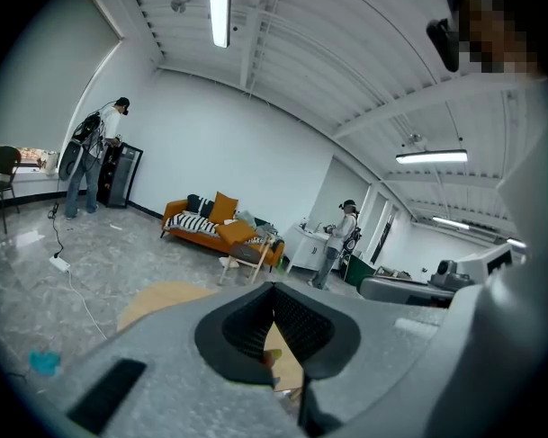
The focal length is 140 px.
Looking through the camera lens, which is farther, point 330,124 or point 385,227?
point 385,227

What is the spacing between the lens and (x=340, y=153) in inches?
105.12

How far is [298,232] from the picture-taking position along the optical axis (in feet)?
8.037

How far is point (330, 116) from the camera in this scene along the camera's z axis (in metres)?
2.029

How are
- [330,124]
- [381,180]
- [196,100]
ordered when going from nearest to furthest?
1. [196,100]
2. [330,124]
3. [381,180]

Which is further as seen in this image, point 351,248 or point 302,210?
point 302,210

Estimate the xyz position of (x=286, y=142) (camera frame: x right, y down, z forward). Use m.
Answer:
(0.239, -1.427, 2.324)

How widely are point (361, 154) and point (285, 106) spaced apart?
195.1 centimetres

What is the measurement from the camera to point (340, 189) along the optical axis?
2943mm

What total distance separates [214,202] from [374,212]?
4.178 metres

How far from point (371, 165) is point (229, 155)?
3.171m

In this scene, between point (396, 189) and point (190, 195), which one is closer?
point (190, 195)

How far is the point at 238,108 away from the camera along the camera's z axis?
1.959 meters

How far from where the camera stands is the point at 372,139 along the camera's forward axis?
2.076 metres

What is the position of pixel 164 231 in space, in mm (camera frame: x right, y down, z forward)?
(-1515, 186, 1576)

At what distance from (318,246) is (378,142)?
2.355 meters

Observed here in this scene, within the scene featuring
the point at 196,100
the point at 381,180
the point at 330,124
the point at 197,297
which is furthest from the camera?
the point at 381,180

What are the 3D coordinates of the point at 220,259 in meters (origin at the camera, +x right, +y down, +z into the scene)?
(-0.751, 0.570, 1.790)

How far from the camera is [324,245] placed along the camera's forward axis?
2416 mm

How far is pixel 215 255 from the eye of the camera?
73.79 inches

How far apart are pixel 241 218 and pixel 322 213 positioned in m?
1.755

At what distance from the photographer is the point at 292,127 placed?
2287 millimetres

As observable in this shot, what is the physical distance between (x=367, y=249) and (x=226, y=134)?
15.657ft
